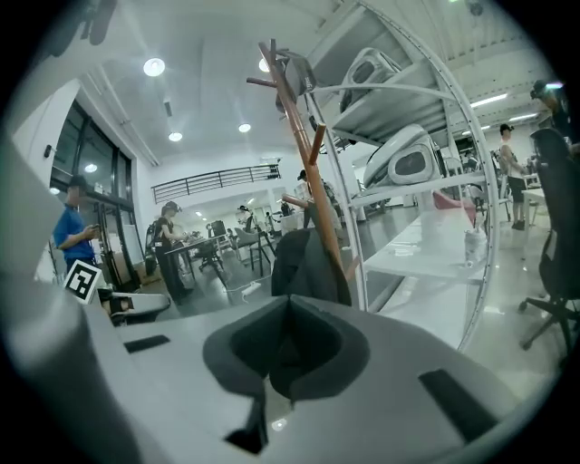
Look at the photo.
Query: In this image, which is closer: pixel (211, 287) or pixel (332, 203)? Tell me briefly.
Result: The nearer one is pixel (211, 287).
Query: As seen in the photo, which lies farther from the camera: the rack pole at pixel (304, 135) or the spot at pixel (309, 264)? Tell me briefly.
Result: My answer is the rack pole.
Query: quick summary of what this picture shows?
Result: A fisheye view of a bright, open workspace with a wooden coat stand and white shelves up front and several people standing around in the background.
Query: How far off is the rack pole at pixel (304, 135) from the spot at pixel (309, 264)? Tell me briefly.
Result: Estimated: 0.30 meters.
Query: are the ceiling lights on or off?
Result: On
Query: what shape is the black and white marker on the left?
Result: Roughly square
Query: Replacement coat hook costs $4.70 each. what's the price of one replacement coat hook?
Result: $4.70
